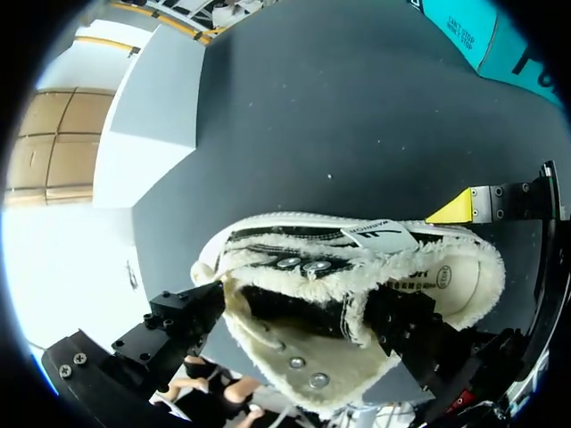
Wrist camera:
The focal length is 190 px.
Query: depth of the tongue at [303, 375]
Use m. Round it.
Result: 0.08 m
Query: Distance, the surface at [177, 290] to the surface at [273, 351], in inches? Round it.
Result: 12 in
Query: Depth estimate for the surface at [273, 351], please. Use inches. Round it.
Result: 4 in
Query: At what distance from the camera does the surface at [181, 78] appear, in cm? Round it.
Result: 21 cm
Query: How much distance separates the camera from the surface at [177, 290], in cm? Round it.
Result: 29 cm
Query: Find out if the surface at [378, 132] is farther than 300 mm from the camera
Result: no
